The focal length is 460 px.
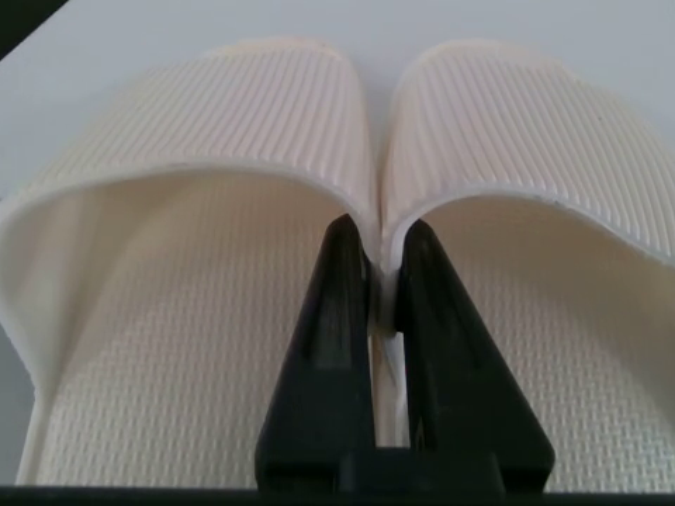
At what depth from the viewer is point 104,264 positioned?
163 mm

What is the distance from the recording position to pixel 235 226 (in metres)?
0.177

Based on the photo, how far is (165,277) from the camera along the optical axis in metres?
0.169

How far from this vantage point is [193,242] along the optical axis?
0.574 ft

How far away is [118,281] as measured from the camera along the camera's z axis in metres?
0.165

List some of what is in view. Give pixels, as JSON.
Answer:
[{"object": "slippers", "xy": [222, 167]}]

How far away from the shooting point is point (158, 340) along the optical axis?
0.160 metres

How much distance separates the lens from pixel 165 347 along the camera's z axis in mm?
159

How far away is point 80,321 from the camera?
0.157 metres
